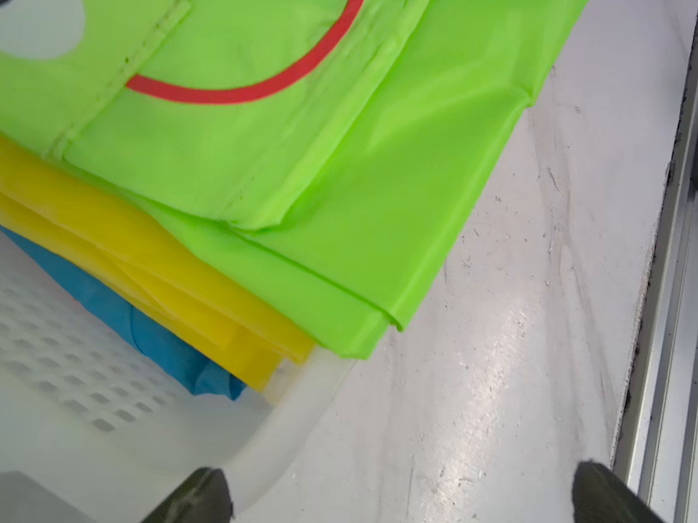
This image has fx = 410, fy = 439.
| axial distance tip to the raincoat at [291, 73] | 111 millimetres |
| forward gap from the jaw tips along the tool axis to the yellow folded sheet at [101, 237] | 79 millimetres |
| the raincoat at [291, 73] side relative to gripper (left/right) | left |
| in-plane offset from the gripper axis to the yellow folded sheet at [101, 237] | 108 millimetres to the left and 21 millimetres up |
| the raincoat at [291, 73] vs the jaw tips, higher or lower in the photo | higher |
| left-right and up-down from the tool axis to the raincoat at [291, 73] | 36 millimetres to the left and 73 millimetres up |
